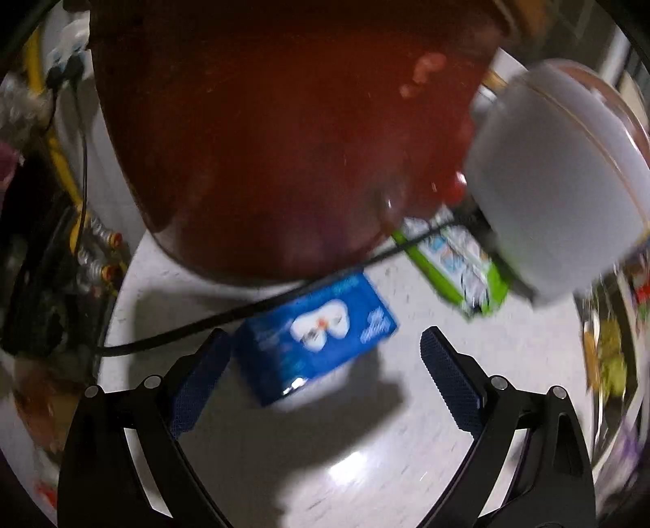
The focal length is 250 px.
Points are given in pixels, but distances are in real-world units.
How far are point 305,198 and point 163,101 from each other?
71 millimetres

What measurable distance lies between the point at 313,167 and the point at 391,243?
0.371 feet

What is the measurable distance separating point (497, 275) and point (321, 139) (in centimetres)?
19.2

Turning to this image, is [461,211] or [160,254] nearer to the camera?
[160,254]

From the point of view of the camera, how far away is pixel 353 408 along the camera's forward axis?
125mm

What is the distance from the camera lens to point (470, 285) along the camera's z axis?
0.565 feet

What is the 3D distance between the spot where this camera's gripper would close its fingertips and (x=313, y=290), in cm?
2.3

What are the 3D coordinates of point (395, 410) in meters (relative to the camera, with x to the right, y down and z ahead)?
(0.041, 0.086, 0.127)

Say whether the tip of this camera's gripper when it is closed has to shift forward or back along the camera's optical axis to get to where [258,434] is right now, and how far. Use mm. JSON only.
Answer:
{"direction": "back", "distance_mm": 23}

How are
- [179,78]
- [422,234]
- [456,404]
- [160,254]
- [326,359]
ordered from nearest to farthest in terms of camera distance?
[179,78]
[456,404]
[326,359]
[160,254]
[422,234]

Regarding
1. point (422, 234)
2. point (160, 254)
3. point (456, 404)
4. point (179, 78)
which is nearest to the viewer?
point (179, 78)

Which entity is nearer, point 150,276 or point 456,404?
point 456,404

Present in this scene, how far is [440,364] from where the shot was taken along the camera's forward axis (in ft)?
0.298

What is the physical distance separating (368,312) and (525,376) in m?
0.177

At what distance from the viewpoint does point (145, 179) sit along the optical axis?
0.088 m

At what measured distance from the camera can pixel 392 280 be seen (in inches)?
6.92

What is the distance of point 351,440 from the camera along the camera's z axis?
0.375 feet

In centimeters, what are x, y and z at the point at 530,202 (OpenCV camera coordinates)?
(15.7, -5.0, 13.9)

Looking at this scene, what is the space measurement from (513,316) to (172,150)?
0.930ft

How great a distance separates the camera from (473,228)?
20.1cm

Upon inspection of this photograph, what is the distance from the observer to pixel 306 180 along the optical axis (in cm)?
9.4

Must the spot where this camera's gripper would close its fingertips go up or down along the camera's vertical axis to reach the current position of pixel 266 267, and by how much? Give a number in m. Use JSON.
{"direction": "up", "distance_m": 0.034}

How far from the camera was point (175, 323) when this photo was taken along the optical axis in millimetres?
127

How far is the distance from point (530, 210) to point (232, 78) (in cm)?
20.6

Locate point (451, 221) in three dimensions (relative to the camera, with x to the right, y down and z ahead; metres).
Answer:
(0.111, -0.040, 0.200)

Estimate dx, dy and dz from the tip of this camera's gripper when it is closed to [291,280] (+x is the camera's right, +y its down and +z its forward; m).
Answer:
(-0.020, -0.027, 0.018)
